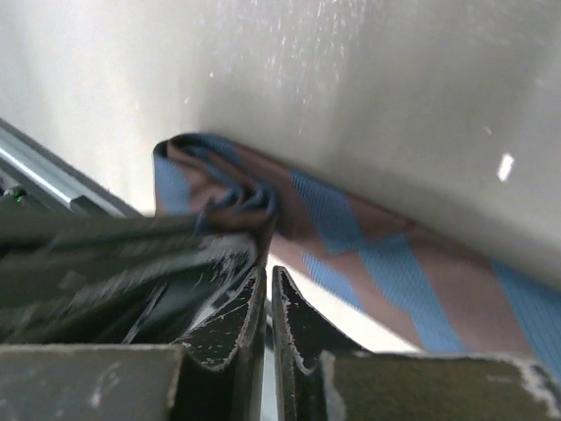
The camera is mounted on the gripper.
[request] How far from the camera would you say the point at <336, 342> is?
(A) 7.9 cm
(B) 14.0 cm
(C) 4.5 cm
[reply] A
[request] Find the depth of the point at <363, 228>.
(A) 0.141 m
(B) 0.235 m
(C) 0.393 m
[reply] A
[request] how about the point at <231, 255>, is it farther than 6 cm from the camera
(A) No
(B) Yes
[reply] B
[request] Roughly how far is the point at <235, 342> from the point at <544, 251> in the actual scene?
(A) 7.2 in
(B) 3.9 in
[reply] B
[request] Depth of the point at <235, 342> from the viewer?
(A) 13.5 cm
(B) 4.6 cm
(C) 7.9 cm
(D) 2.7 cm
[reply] C
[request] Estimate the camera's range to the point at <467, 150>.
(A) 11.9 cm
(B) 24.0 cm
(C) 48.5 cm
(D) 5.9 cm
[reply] A
